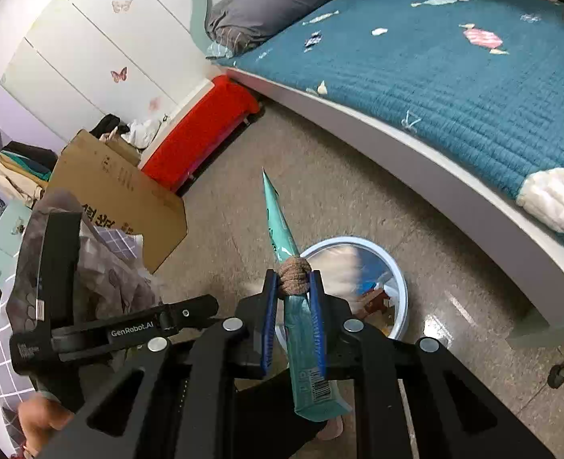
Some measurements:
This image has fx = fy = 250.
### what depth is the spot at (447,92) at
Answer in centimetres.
22.9

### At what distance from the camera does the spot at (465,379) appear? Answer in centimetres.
4.8

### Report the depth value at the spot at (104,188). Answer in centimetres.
96.0

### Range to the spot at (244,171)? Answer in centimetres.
124.0

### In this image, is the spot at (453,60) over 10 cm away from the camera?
yes

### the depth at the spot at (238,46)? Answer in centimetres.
86.8

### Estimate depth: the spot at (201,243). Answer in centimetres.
118.6

